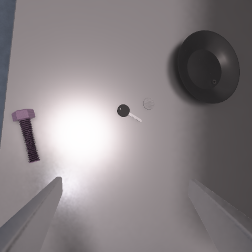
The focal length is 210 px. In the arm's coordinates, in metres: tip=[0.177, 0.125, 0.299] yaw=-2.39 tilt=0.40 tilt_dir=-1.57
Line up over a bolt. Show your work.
Bolt: at (26, 131)
Where the gripper would land: (82, 158)
Gap right in the image ≈ -0.099 m
Gap up in the image ≈ 0.047 m
Image right, in the arm's axes = (cos(yaw), sin(yaw)) = (cos(-2.39), sin(-2.39)) = (-0.731, -0.683)
Image up, in the arm's axes = (-sin(yaw), cos(yaw)) = (0.683, -0.731)
Move = gap right * image right + gap up * image up = -0.099 * (-0.731, -0.683) + 0.047 * (0.683, -0.731) = (0.104, 0.033) m
New position = tip + move = (0.177, 0.125) + (0.104, 0.033) = (0.281, 0.158) m
Length of the move = sqrt(0.104^2 + 0.033^2) = 0.109 m
Already lined up (within 0.02 m)? 0.109 >= 0.02, so no
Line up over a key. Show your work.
Key: at (126, 112)
Where the gripper would land: (82, 158)
Gap right in the image ≈ 0.083 m
Gap up in the image ≈ 0.092 m
Image right, in the arm's axes = (cos(yaw), sin(yaw)) = (cos(-2.39), sin(-2.39)) = (-0.731, -0.683)
Image up, in the arm's axes = (-sin(yaw), cos(yaw)) = (0.683, -0.731)
Move = gap right * image right + gap up * image up = 0.083 * (-0.731, -0.683) + 0.092 * (0.683, -0.731) = (0.002, -0.124) m
New position = tip + move = (0.177, 0.125) + (0.002, -0.124) = (0.179, 0.001) m
Length of the move = sqrt(0.002^2 + (-0.124)^2) = 0.124 m
Already lined up (within 0.02 m)? 0.124 >= 0.02, so no
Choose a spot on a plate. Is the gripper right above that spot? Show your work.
Plate: at (208, 65)
Where the gripper would land: (82, 158)
Gap right in the image ≈ 0.285 m
Gap up in the image ≈ 0.213 m
Image right, in the arm's axes = (cos(yaw), sin(yaw)) = (cos(-2.39), sin(-2.39)) = (-0.731, -0.683)
Image up, in the arm's axes = (-sin(yaw), cos(yaw)) = (0.683, -0.731)
Move = gap right * image right + gap up * image up = 0.285 * (-0.731, -0.683) + 0.213 * (0.683, -0.731) = (-0.063, -0.350) m
New position = tip + move = (0.177, 0.125) + (-0.063, -0.350) = (0.114, -0.225) m
Length of the move = sqrt((-0.063)^2 + (-0.350)^2) = 0.356 m
Lined up (within 0.02 m)? 0.356 >= 0.02, so no
